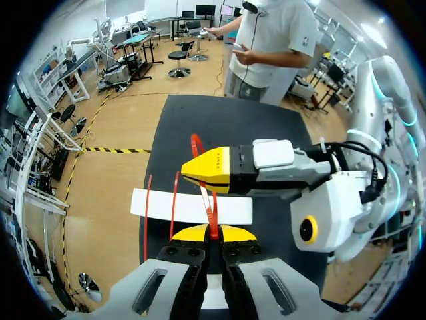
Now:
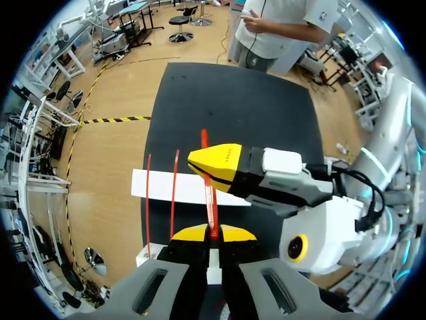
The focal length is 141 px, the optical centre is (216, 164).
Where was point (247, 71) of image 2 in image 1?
[242, 100]
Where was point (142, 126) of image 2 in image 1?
[142, 159]
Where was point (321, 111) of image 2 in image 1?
[314, 135]
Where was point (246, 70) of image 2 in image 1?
[241, 100]
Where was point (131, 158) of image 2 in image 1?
[131, 189]
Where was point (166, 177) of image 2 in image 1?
[166, 196]
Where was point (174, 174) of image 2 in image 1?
[174, 194]
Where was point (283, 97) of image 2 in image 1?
[276, 123]
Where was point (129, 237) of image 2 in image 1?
[126, 266]
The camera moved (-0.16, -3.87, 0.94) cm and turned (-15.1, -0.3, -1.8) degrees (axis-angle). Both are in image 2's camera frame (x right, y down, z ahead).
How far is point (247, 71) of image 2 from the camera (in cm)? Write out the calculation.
Match in image 1: (242, 100)
Lens distortion: too large to triangulate
Depth by eye: about 49.7 cm
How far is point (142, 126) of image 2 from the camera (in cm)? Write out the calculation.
Match in image 1: (142, 159)
Lens distortion: too large to triangulate
Depth by eye: about 117.3 cm
